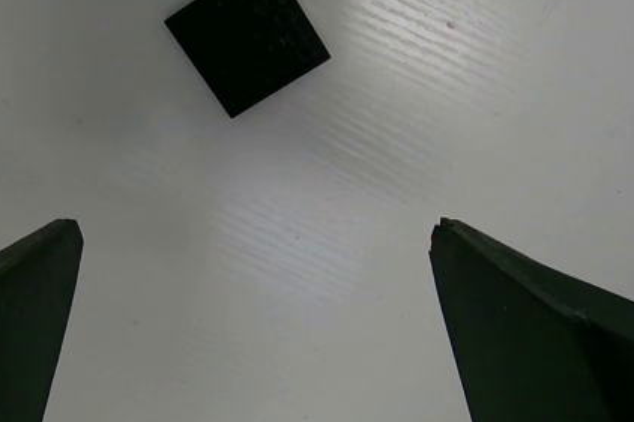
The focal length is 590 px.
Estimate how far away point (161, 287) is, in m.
0.277
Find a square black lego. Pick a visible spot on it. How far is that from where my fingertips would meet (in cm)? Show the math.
Where the fingertips would meet: pixel (253, 231), depth ≈ 14.9 cm
Square black lego: pixel (245, 33), depth ≈ 23.3 cm
Ahead = object depth - fingertip depth = 23.3 - 14.9 = 8.4 cm
Right of the fingertips ≈ -0.5 cm
Down from the fingertips ≈ -6.5 cm
Total distance = √(ahead² + right² + down²) = √(8.4² + (-0.5)² + (-6.5)²) = 10.6 cm
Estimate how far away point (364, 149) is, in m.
0.253
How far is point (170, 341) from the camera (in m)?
0.289
